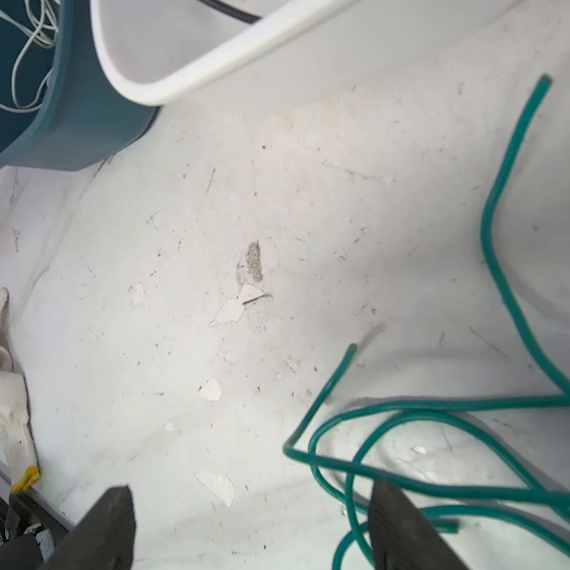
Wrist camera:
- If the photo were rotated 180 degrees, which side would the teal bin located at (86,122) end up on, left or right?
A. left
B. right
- B. right
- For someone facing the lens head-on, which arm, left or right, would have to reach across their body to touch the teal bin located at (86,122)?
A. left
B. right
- A. left
